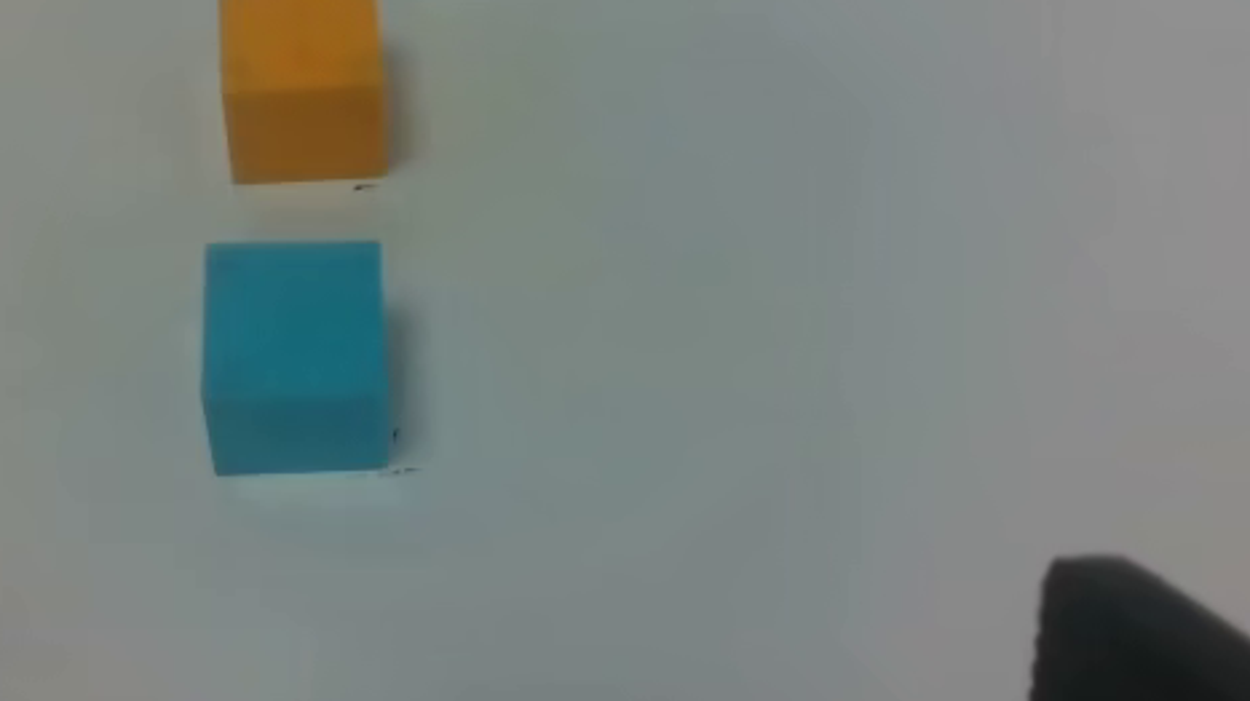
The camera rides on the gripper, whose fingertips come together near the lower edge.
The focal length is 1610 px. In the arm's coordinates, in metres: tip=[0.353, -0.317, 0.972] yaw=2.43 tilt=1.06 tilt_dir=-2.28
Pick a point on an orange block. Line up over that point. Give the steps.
Orange block: pixel (303, 44)
Going straight down, the gripper lands: below the picture
Gap right in the picture ≈ -0.036 m
Gap up in the picture ≈ 0.248 m
Picture right, in the arm's axes = (cos(yaw), sin(yaw)) = (cos(2.43), sin(2.43)) = (-0.757, 0.653)
Picture up, in the arm's axes = (-sin(yaw), cos(yaw)) = (-0.653, -0.757)
Move = gap right × picture right + gap up × picture up = -0.036 × (-0.757, 0.653) + 0.248 × (-0.653, -0.757) = (-0.135, -0.211) m
Target = tip + move = (0.353, -0.317) + (-0.135, -0.211) = (0.218, -0.528) m
Length of the move = √((-0.135)² + (-0.211)²) = 0.250 m
Lined up before moving (within 0.02 m)? 0.250 ≥ 0.02, so no
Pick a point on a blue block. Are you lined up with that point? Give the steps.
Blue block: pixel (298, 343)
Going straight down, the gripper lands: below the picture
Gap right in the picture ≈ -0.034 m
Gap up in the picture ≈ 0.157 m
Picture right, in the arm's axes = (cos(yaw), sin(yaw)) = (cos(2.43), sin(2.43)) = (-0.757, 0.653)
Picture up, in the arm's axes = (-sin(yaw), cos(yaw)) = (-0.653, -0.757)
Move = gap right × picture right + gap up × picture up = -0.034 × (-0.757, 0.653) + 0.157 × (-0.653, -0.757) = (-0.077, -0.141) m
Target = tip + move = (0.353, -0.317) + (-0.077, -0.141) = (0.276, -0.458) m
Length of the move = √((-0.077)² + (-0.141)²) = 0.161 m
Lined up (within 0.02 m)? 0.161 ≥ 0.02, so no
